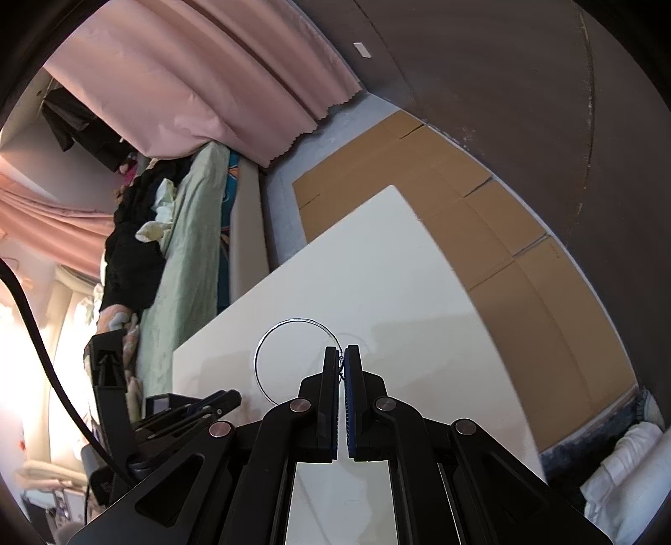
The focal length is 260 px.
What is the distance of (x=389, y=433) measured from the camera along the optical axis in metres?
0.072

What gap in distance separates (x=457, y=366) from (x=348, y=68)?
1.607 m

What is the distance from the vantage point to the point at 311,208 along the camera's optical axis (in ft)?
3.479

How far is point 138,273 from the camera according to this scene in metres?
0.594

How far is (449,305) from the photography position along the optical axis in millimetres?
164

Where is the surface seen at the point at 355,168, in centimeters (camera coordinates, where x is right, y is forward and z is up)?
(6.7, 100.6, 50.7)

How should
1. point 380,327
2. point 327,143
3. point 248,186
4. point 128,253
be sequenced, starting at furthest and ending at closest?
point 327,143, point 248,186, point 128,253, point 380,327

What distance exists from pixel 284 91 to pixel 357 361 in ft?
4.718

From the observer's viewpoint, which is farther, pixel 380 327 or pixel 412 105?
pixel 412 105

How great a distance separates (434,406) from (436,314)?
6.3 centimetres

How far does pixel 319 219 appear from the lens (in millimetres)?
996

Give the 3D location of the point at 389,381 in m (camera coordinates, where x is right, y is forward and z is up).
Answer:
(0.035, 0.171, -0.065)

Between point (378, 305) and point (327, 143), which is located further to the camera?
point (327, 143)

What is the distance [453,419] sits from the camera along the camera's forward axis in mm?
135

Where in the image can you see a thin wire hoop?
[268, 338]

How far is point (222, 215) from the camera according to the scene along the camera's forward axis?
2.695 feet

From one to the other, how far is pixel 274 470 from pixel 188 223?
30.18 inches

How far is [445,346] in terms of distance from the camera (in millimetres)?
156
